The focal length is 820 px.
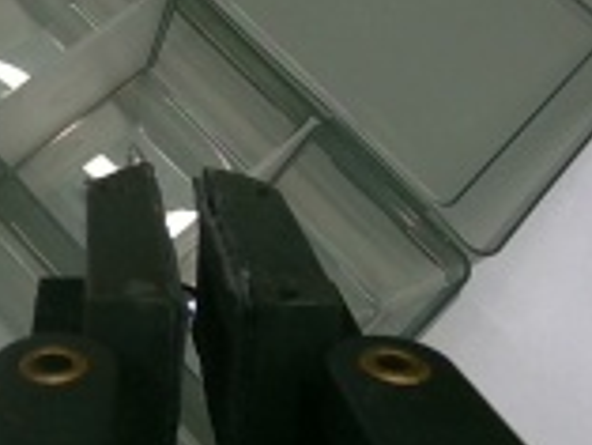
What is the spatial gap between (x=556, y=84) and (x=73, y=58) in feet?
0.496

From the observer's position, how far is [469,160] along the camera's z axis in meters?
0.244

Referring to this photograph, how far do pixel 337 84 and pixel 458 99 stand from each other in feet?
0.121

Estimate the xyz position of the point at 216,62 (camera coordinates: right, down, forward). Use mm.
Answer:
(-24, -47, 240)

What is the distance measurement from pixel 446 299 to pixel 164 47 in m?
0.105

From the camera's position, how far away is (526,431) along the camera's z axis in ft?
0.767

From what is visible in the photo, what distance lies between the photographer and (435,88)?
25.2 centimetres

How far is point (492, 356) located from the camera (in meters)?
0.238

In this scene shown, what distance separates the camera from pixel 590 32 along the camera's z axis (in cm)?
27.9

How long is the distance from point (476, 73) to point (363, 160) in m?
0.073

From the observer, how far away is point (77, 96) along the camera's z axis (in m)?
0.204

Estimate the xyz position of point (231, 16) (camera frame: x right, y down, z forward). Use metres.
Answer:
(-0.016, -0.050, 0.200)

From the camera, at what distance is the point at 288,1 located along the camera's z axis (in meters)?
0.245

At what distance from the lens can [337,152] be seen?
205 millimetres

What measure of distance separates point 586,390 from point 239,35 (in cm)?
13.4

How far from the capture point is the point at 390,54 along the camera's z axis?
251 millimetres

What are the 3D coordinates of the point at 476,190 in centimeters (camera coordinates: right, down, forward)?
(4.7, -0.9, 23.8)
